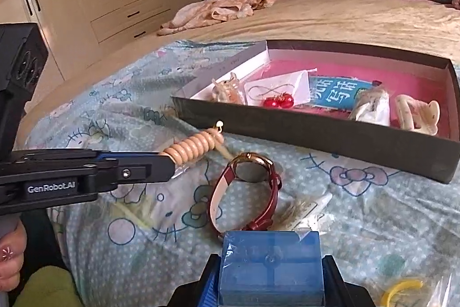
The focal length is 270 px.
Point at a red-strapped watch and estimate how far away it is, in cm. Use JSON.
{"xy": [249, 187], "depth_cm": 22.7}
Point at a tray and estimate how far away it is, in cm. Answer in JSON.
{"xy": [317, 143], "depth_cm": 23.4}
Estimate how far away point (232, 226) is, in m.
0.20
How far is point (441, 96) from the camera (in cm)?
28.4
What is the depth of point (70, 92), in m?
0.68
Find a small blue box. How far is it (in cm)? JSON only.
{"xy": [270, 268], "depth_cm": 10.6}
